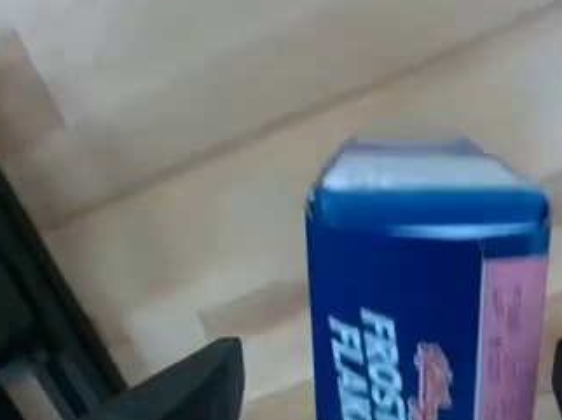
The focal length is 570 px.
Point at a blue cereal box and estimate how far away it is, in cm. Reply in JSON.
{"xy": [426, 222], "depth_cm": 9.0}
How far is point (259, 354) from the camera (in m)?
0.24
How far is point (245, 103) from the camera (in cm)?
20.8
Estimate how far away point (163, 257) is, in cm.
22.9
